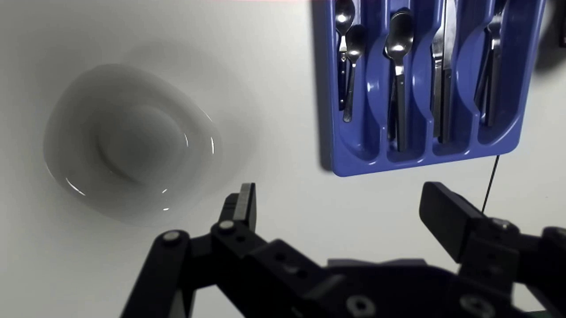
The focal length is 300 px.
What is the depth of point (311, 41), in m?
0.413
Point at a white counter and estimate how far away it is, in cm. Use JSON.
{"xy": [283, 110], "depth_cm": 44.2}
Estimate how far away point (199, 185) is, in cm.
46.0
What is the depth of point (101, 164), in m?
0.436
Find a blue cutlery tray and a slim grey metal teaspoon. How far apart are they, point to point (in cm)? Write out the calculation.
Blue cutlery tray: at (360, 170), depth: about 43.6 cm
Slim grey metal teaspoon: at (352, 70), depth: about 42.3 cm
Difference in the image plane: about 14.2 cm
Depth difference = 43.6 - 42.3 = 1.3 cm
Total distance = sqrt(difference in the image plane^2 + depth difference^2) = sqrt(14.2^2 + 1.3^2) = 14.3 cm
